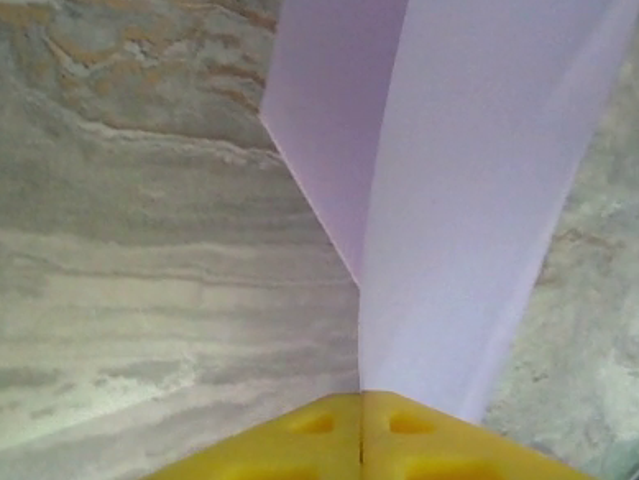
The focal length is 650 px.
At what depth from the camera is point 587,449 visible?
30.9 centimetres

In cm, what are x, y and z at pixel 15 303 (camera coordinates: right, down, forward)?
(-3.8, 0.8, 8.4)

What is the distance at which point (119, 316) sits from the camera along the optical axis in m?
0.095

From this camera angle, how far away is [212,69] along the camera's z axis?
8.8 centimetres

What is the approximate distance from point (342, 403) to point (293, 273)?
34mm

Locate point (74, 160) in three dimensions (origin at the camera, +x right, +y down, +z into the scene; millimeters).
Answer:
(-30, -10, 81)

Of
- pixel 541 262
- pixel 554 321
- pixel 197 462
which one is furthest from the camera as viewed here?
pixel 554 321

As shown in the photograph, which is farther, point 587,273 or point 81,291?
point 587,273

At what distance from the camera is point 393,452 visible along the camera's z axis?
7.3cm

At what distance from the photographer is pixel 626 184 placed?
20.8 cm

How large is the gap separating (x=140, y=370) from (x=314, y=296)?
0.035 m

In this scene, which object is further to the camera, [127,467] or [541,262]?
[541,262]

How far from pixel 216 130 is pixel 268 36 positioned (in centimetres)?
1.5

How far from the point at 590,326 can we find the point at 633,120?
0.085 m

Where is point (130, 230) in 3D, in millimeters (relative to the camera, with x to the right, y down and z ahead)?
(-26, -1, 90)

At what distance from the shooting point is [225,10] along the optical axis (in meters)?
0.085

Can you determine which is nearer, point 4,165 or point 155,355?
point 4,165

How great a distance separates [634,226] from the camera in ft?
0.757

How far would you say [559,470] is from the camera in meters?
0.068

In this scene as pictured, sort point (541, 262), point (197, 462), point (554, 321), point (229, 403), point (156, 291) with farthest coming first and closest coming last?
point (554, 321) → point (541, 262) → point (229, 403) → point (156, 291) → point (197, 462)

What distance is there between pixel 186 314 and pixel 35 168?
35 millimetres

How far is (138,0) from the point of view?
0.077m

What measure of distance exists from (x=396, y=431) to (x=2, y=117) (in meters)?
0.059
